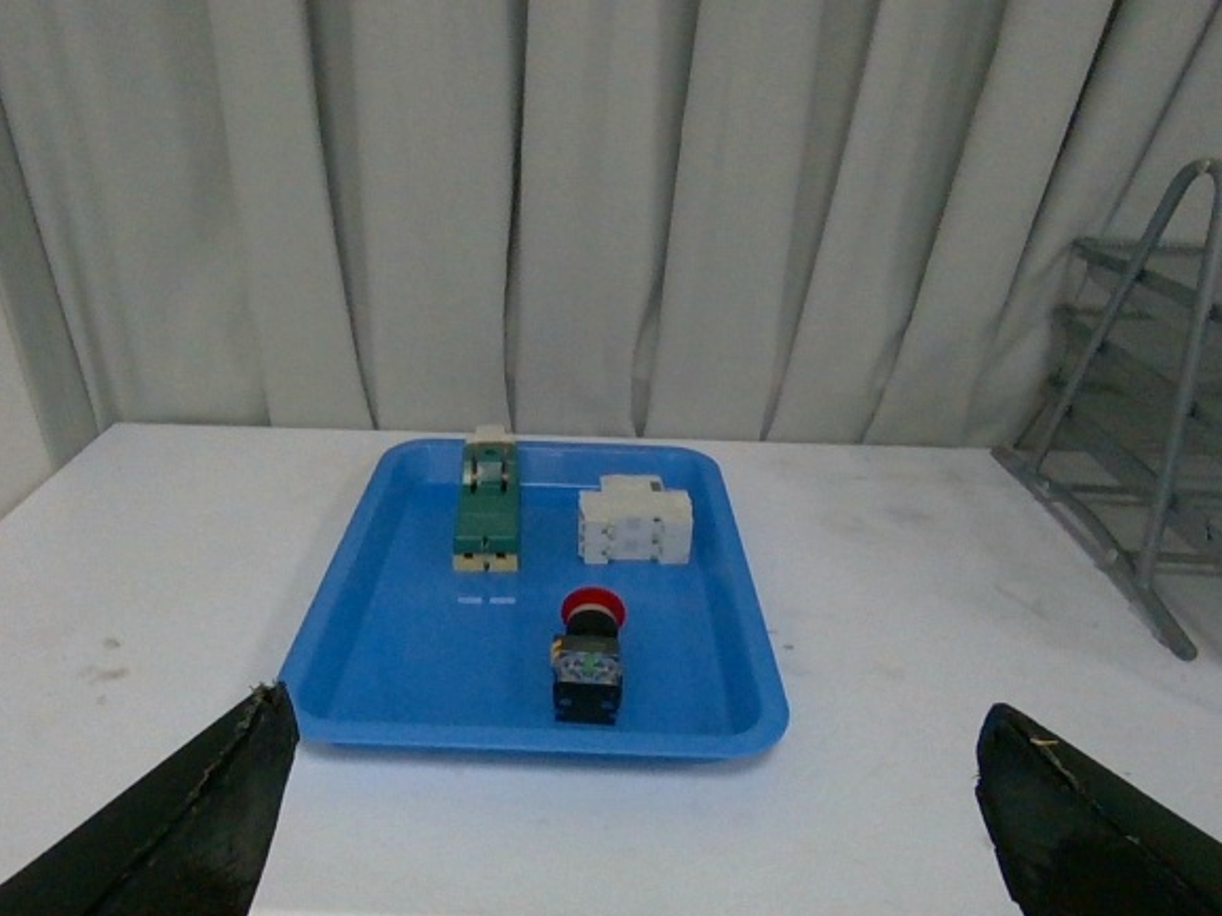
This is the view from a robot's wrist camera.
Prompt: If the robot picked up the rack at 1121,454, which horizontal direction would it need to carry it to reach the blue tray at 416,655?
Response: left

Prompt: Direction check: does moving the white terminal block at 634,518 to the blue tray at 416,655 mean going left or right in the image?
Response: left

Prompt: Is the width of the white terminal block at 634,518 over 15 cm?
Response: no

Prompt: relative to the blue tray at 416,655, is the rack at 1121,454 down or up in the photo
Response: up

